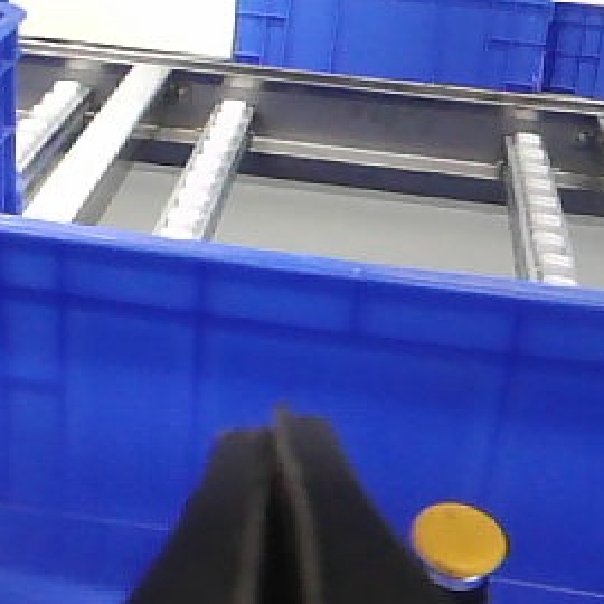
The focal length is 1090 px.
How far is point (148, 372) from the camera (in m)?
0.50
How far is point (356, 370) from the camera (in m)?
0.48
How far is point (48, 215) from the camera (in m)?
0.81
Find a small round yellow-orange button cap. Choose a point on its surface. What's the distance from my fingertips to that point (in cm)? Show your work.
Where the fingertips would meet: at (274, 504), depth ≈ 11.7 cm
Small round yellow-orange button cap: at (461, 542), depth ≈ 44.2 cm
Ahead = object depth − fingertip depth = 44.2 − 11.7 = 32.5 cm
Right of the fingertips ≈ 7.7 cm
Down from the fingertips ≈ 10.3 cm
Total distance = √(ahead² + right² + down²) = √(32.5² + 7.7² + 10.3²) = 35.0 cm
